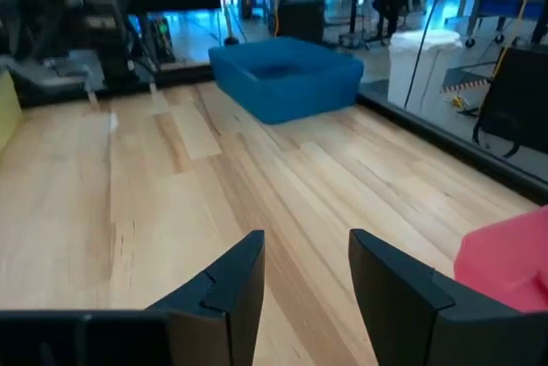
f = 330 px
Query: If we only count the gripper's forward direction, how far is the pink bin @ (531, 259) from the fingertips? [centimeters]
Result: Approximately 10.6 centimeters.
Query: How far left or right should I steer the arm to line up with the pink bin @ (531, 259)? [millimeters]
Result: Right: 171 millimeters.
